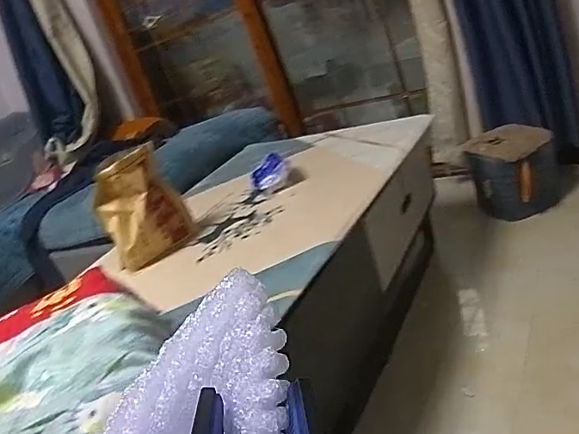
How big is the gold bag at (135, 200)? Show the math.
Real span: about 24.2 cm
Edge pixels: (114, 159), (164, 255)
Span in the image = sqrt((164 - 114)^2 + (255 - 159)^2) = 108 px
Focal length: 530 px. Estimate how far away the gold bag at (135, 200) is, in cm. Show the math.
Depth = focal length * real span / span in the image = 530 * 24.2 / 108 = 118.8 cm
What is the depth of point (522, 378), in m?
1.024
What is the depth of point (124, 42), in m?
2.677
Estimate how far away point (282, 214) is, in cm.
116.6
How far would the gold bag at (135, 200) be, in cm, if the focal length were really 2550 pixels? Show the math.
Depth = focal length * real span / span in the image = 2550 * 24.2 / 108 = 571.4 cm
